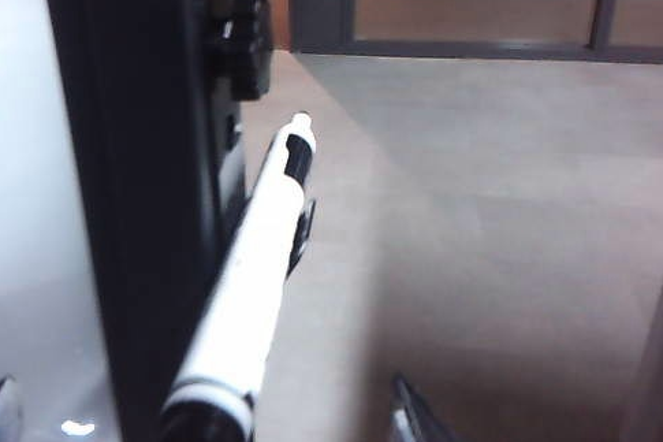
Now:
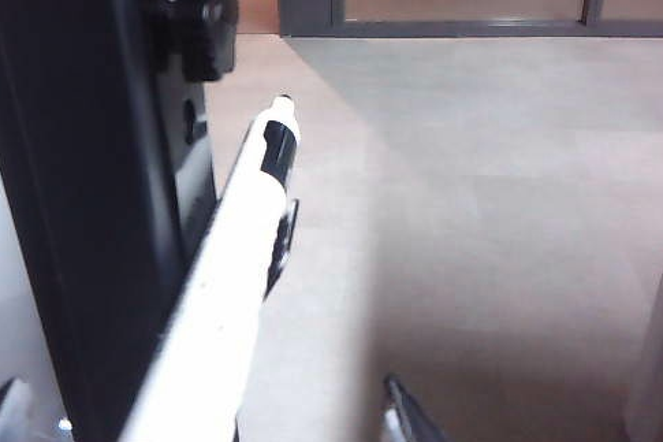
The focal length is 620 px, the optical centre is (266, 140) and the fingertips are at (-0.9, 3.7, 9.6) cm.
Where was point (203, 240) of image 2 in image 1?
[236, 229]
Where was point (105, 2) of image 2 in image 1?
[180, 38]
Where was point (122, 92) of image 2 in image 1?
[184, 107]
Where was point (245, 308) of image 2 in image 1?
[270, 284]
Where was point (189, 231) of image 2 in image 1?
[226, 221]
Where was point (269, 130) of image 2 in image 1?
[290, 142]
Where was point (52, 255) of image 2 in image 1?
[116, 237]
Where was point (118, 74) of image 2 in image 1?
[182, 93]
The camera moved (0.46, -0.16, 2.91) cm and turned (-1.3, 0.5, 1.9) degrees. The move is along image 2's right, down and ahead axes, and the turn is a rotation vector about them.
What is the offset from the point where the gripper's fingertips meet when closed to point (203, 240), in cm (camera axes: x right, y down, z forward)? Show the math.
Same point in image 1: (236, 229)
Lens distortion: small
Without the rotation = (236, 229) rotated by (1.3, -0.5, -1.9) degrees = (233, 216)
Parallax in x = 233 - 203 = 30 px
Pixels from centre = 233 - 266 = -33 px
Depth = (focal length · move right - pixels from centre · move ahead) / parallax = (620 · 0.46 - (-33) · 2.91) / 30 = (285.2 - (-96.03)) / 30 = 381.23 / 30 = 12.7 cm
Right of the camera = (x - centre x) · depth / focal length = (203 - 266) · 12.7 / 620 = -1.3 cm
Down from the camera = (y - centre y) · depth / focal length = (240 - 140) · 12.7 / 620 = 2.0 cm
Offset = (right, down, depth) - fingertips = (-1.3, 2.0, 12.7) - (-0.9, 3.7, 9.6) = (-0.4, -1.7, 3.1) cm
Is that point where the fingertips would close? no
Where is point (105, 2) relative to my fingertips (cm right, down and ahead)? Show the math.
Same point in image 1: (180, 38)
Lens distortion: small
Without the rotation = (180, 38) rotated by (1.3, -0.5, -1.9) degrees = (171, 26)
Parallax in x = 171 - 105 = 66 px
Pixels from centre = 171 - 266 = -95 px
Depth = (focal length · move right - pixels from centre · move ahead) / parallax = (620 · 0.46 - (-95) · 2.91) / 66 = (285.2 - (-276.45)) / 66 = 561.65 / 66 = 8.5 cm
Right of the camera = (x - centre x) · depth / focal length = (105 - 266) · 8.5 / 620 = -2.2 cm
Down from the camera = (y - centre y) · depth / focal length = (2 - 140) · 8.5 / 620 = -1.9 cm
Offset = (right, down, depth) - fingertips = (-2.2, -1.9, 8.5) - (-0.9, 3.7, 9.6) = (-1.3, -5.6, -1.1) cm
Is that point where the fingertips would close? no
